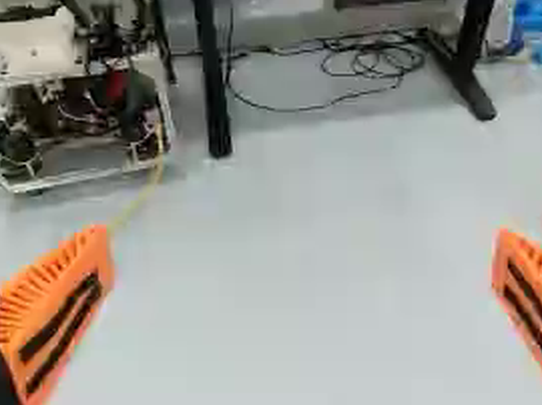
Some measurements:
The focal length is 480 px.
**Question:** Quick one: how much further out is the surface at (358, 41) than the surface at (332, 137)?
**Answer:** 0.40 meters

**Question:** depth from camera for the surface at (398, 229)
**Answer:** 1.26 meters

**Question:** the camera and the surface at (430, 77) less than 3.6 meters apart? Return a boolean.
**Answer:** true

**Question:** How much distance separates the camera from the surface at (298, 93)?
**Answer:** 1.68 meters

